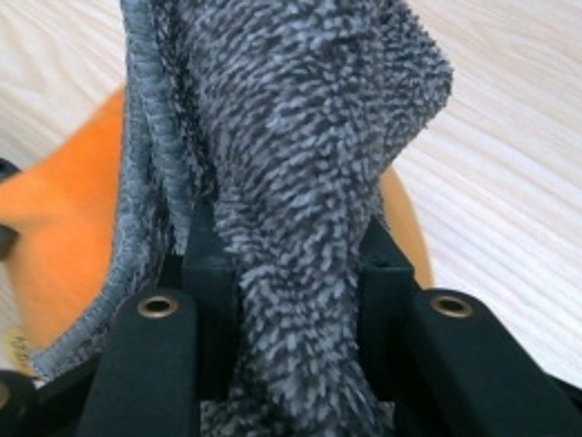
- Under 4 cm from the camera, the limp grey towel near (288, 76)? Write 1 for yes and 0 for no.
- 0
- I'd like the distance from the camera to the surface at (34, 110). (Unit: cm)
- Approx. 24.1 cm
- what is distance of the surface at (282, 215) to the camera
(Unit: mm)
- Approx. 78 mm
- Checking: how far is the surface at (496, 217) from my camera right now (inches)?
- Approx. 9.5 in
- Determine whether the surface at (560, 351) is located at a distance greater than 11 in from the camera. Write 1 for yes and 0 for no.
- 0
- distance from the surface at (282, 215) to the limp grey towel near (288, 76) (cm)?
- Approx. 2.2 cm
